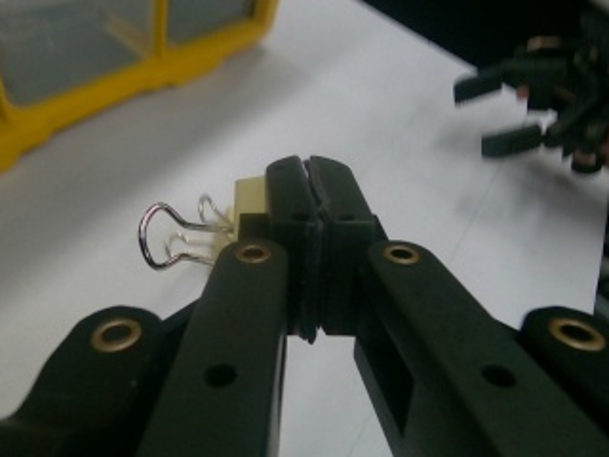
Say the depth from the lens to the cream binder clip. Approximately 11.4 cm.
